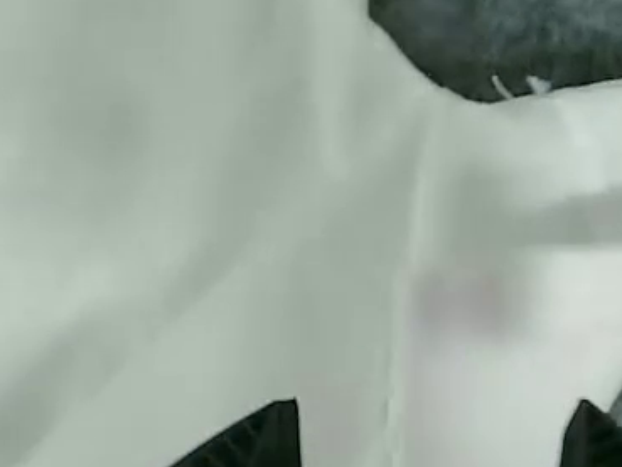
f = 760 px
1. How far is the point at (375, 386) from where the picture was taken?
17.2cm
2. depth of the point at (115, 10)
16.8cm
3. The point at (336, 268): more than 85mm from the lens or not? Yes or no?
Yes
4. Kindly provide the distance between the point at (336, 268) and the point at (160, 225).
4.1cm
